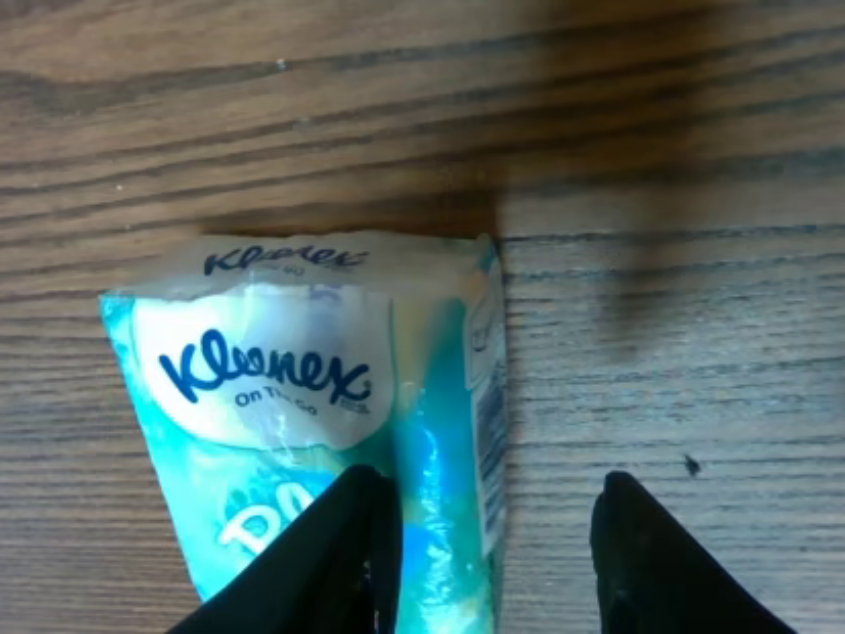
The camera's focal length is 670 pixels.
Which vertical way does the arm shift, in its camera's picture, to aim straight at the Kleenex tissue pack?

up

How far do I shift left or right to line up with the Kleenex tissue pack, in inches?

0.9 inches left

